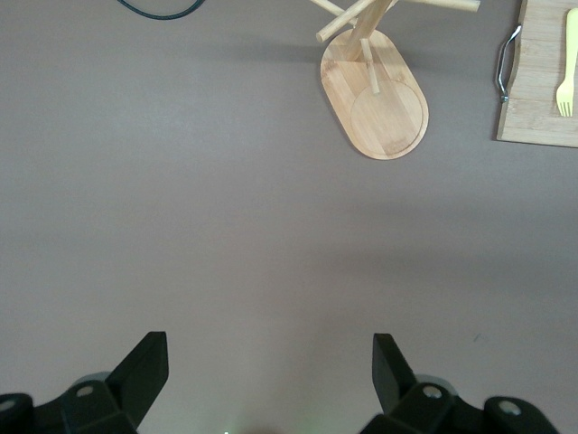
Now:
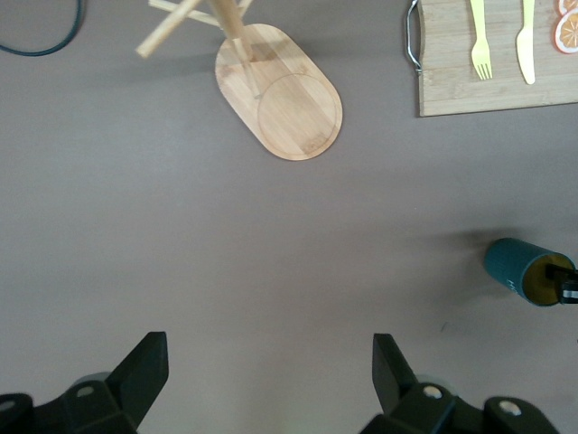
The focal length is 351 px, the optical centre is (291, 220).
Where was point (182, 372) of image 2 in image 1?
[226, 338]
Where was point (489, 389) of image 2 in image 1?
hidden
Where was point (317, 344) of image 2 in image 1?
[357, 333]
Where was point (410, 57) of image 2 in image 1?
[499, 84]
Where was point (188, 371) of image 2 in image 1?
[232, 337]
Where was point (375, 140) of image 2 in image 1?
[450, 154]
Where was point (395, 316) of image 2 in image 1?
[434, 320]
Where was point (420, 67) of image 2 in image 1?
[507, 95]
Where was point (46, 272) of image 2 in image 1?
[120, 220]
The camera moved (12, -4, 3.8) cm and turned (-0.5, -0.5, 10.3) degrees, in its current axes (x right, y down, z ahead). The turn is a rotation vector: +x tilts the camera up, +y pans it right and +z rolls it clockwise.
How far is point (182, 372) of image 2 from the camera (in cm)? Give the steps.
Same point in image 1: (226, 338)
Lens distortion: small
Corrected for the turn = (226, 338) rotated by (0.5, 0.5, -10.3) degrees = (251, 344)
Parallax in x = 251 − 182 = 69 px
Pixels from centre = 251 − 291 = -40 px
Depth = (focal length × move right − pixels from centre × move ahead) / parallax = (351 × 12 − (-40) × 3.8) / 69 = (4212 − (-152)) / 69 = 4364 / 69 = 63.2 cm
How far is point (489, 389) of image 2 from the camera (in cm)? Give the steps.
Same point in image 1: hidden, so can't triangulate
Depth by eye ≈ 63.7 cm
